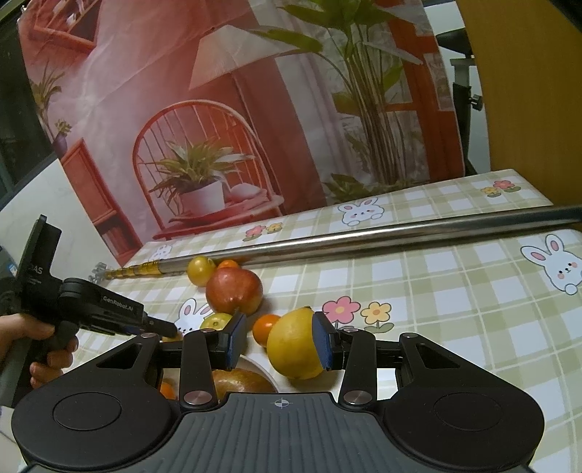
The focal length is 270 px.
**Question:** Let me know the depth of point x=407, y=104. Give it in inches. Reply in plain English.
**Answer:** Point x=407, y=104 sits 20.1 in from the camera.

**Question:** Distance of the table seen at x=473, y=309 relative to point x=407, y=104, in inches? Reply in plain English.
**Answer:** A straight line from point x=407, y=104 to the table seen at x=473, y=309 would be 20.3 in long.

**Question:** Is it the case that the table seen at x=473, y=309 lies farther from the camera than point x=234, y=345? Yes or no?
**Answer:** yes

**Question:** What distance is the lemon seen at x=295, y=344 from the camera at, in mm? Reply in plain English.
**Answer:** From where the picture was taken, the lemon seen at x=295, y=344 is about 205 mm away.

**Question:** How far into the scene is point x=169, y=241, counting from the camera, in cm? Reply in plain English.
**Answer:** In camera coordinates, point x=169, y=241 has a depth of 67.5 cm.

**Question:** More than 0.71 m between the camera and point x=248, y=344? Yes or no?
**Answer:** no

